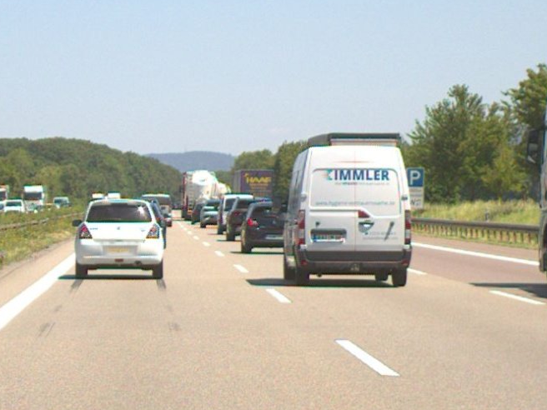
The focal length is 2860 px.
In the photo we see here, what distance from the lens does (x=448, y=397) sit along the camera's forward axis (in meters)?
22.0

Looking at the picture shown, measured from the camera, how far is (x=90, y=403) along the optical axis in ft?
68.6

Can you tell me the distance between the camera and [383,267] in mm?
48984

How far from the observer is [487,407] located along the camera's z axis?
20.9 m

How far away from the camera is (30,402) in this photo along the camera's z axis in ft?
68.6
